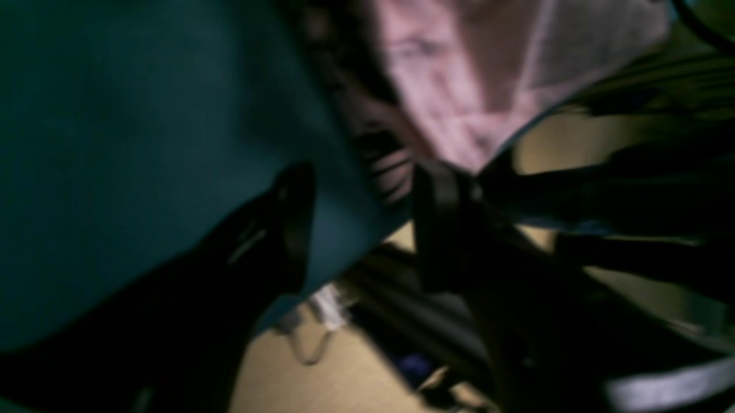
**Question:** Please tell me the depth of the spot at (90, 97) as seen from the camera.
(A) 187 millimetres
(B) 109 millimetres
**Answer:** B

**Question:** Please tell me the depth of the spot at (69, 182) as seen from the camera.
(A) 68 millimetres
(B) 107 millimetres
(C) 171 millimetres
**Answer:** B

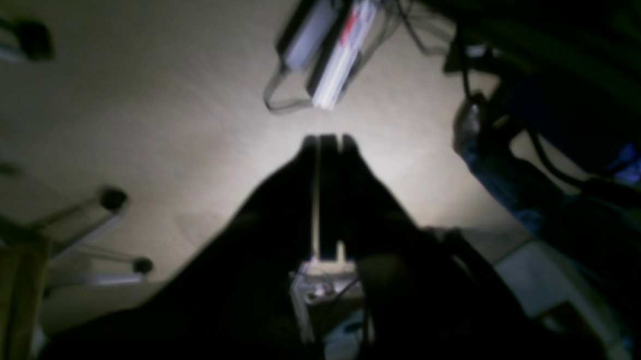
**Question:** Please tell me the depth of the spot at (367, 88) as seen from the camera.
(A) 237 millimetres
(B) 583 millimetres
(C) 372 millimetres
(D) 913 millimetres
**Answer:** D

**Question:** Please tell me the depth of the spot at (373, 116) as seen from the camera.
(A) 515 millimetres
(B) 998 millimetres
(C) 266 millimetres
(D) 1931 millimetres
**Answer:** B

